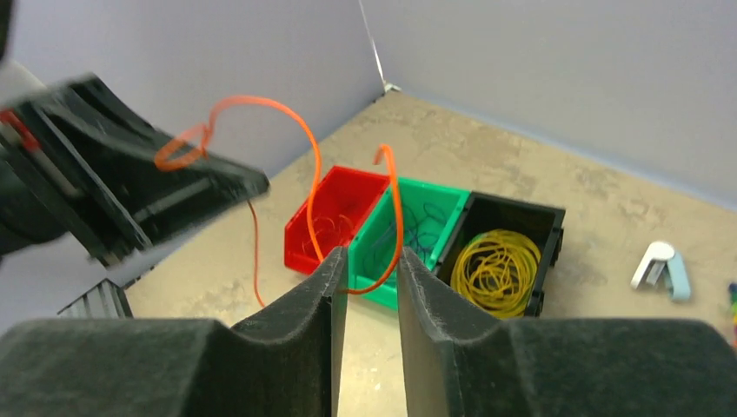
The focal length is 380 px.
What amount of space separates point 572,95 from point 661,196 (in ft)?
0.621

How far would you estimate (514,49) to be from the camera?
587 millimetres

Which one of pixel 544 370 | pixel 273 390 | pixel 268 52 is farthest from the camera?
pixel 268 52

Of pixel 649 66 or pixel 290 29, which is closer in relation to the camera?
pixel 649 66

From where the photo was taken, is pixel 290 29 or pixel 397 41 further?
pixel 397 41

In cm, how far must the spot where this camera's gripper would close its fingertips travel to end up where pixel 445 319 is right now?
7.5

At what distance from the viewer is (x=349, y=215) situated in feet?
2.166

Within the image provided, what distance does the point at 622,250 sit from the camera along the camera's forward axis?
48.4 centimetres

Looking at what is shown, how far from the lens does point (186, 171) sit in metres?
0.227

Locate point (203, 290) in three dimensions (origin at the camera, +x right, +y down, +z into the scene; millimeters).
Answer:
(-294, 130, 643)

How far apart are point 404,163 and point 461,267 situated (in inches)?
11.50

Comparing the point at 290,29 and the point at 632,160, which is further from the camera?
the point at 290,29

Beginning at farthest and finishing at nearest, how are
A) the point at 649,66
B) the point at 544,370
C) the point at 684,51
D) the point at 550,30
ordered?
the point at 550,30
the point at 649,66
the point at 684,51
the point at 544,370

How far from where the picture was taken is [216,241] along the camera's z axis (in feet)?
2.357

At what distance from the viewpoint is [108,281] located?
72.6 centimetres

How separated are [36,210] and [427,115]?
2.246 ft

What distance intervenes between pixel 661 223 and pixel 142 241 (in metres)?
0.584

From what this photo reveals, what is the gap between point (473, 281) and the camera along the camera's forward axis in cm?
48.2

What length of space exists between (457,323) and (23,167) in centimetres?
22.8

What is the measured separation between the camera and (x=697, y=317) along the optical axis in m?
0.411

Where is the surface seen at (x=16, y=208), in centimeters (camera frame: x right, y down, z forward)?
(-19.7, -0.4, 20.5)

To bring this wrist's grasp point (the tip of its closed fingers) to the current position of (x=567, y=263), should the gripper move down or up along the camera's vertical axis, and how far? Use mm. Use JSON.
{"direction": "down", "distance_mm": 49}

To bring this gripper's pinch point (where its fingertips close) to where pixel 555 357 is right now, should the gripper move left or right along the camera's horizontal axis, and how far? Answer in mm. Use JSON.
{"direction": "right", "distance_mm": 17}

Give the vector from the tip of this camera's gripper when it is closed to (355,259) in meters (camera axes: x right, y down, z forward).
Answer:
(-0.027, 0.046, 0.369)

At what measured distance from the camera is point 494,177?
2.057 feet

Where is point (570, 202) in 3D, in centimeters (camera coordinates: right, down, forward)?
(28.7, -1.8, 55.3)

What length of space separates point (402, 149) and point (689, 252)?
0.469 m
